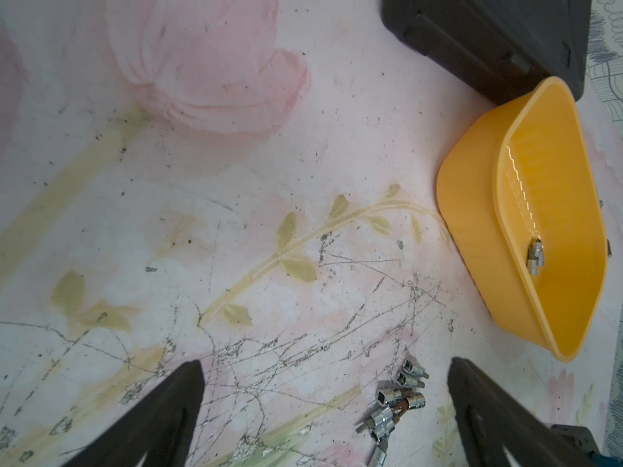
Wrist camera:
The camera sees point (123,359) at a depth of 14 cm.
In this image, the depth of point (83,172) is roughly 13 cm.
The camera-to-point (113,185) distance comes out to 14 cm.
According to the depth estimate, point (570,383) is 41 cm from the camera.
